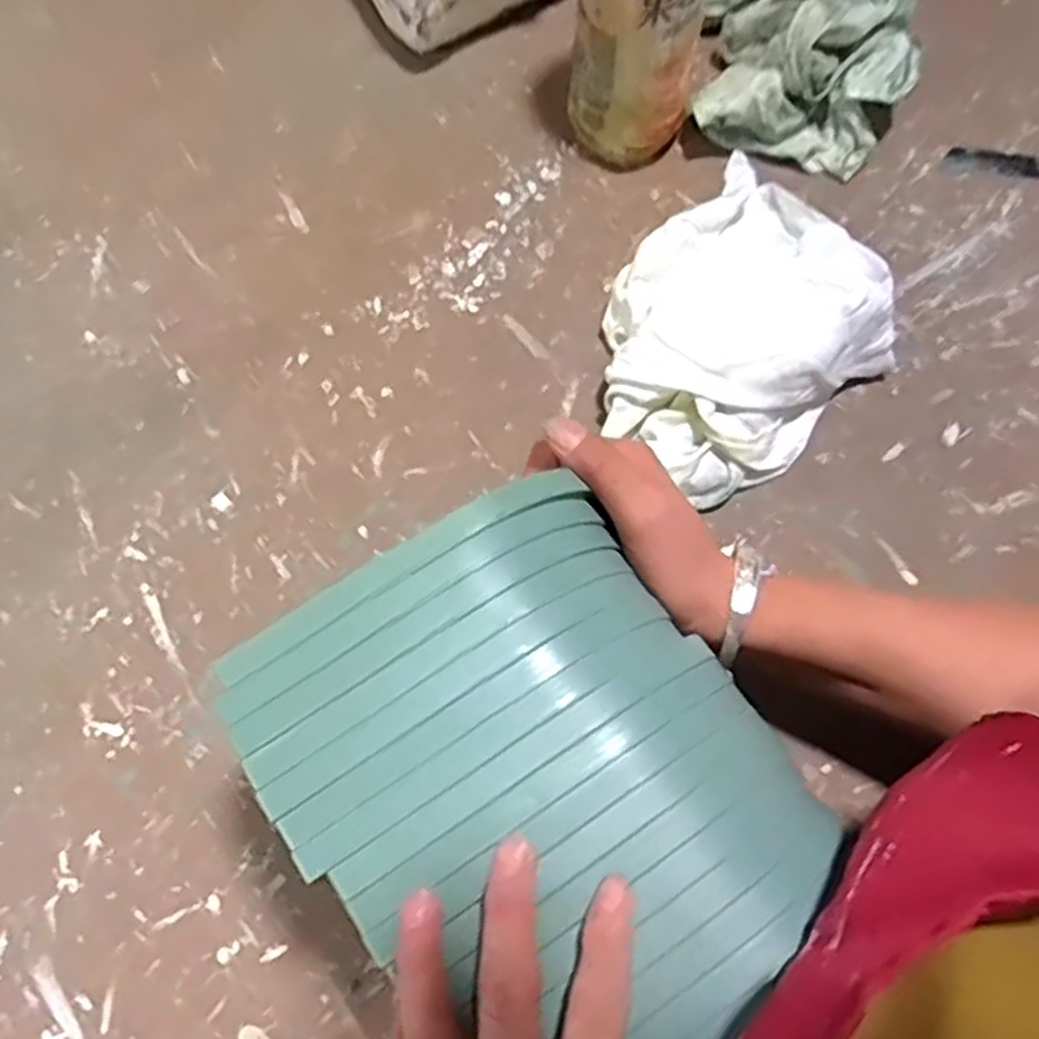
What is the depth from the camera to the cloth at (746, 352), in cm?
46.8
